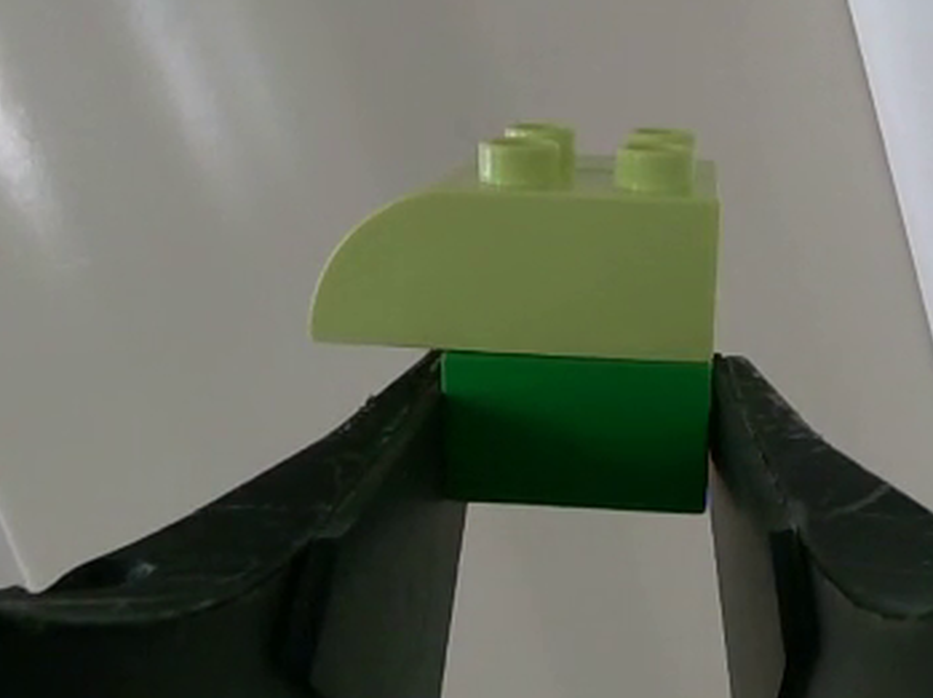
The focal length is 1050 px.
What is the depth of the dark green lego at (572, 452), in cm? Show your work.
Real span ≈ 1.8 cm
Edges: (571, 506), (576, 359)
Span in pixels = √((576 − 571)² + (506 − 359)²) = 147 px
Distance = focal length × real span ÷ span in pixels = 1050 × 1.8 ÷ 147 = 12.9 cm
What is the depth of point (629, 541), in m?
0.61
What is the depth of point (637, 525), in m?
0.60
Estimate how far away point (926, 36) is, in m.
0.50
